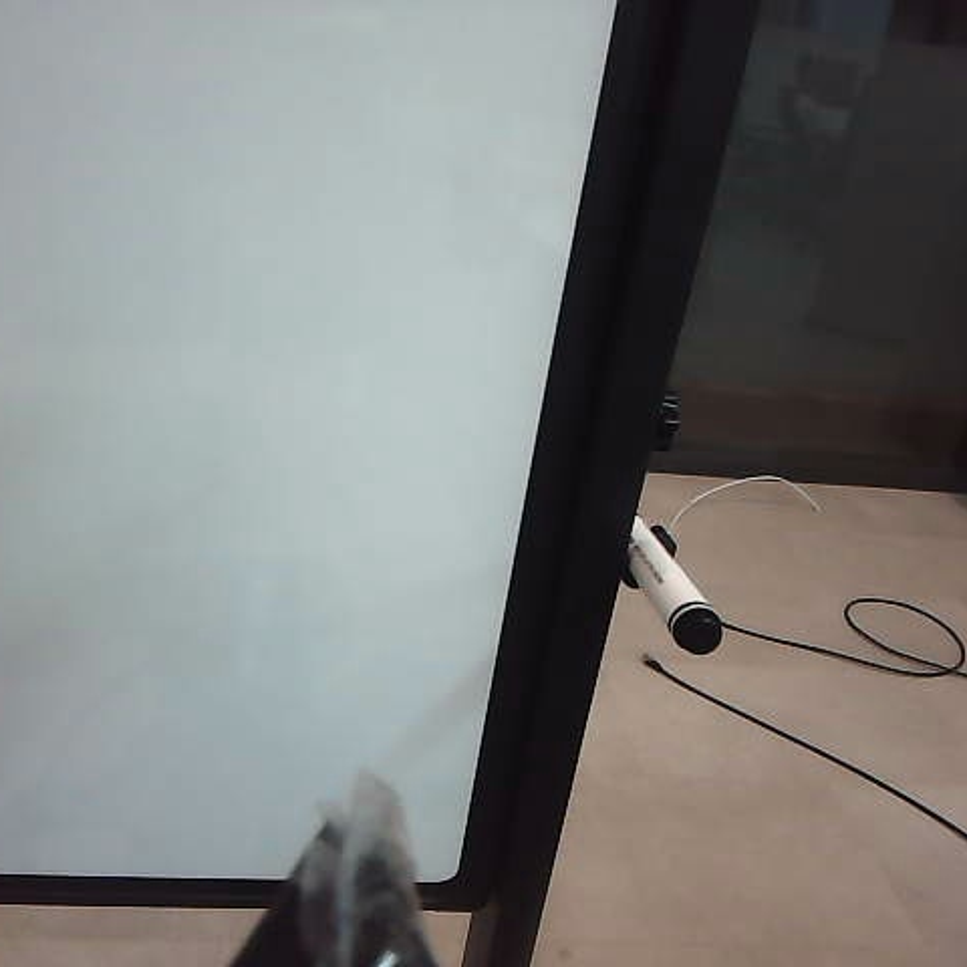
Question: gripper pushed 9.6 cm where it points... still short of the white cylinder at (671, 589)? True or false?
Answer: true

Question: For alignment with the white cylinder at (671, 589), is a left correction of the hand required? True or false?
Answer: false

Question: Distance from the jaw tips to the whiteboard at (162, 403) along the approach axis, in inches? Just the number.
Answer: 8.0

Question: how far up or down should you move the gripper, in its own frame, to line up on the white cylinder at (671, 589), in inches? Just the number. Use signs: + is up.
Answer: -4.0

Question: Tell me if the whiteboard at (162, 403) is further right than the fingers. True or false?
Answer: false

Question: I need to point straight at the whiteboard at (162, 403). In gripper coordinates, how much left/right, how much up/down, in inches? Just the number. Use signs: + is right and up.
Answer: [-3.3, -2.1]

